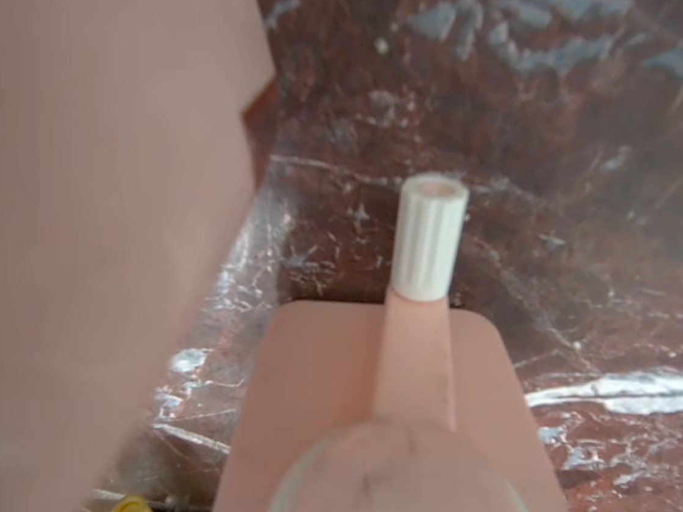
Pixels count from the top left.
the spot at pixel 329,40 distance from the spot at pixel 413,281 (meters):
0.042
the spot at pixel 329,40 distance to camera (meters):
0.075
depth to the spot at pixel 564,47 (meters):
0.074
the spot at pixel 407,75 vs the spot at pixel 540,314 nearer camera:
spot at pixel 407,75
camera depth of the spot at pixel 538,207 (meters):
0.088
